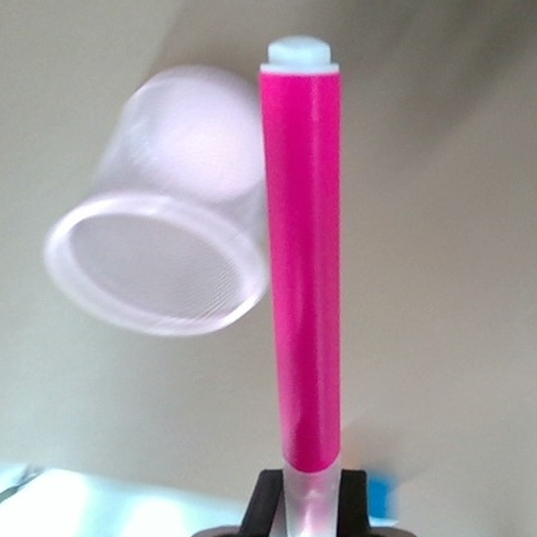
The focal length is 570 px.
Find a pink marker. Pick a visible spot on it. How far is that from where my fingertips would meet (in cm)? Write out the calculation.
Where the fingertips would meet: at (311, 503), depth ≈ 16.4 cm
Pink marker: at (299, 73), depth ≈ 10.2 cm
Forward = object depth − fingertip depth = 10.2 − 16.4 = -6.2 cm
Right of the fingertips ≈ 0.2 cm
Down from the fingertips ≈ -10.1 cm
Distance = √(forward² + right² + down²) = √((-6.2)² + 0.2² + (-10.1)²) = 11.9 cm
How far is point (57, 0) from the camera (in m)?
0.25
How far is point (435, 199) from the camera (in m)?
0.34
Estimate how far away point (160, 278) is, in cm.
28.5
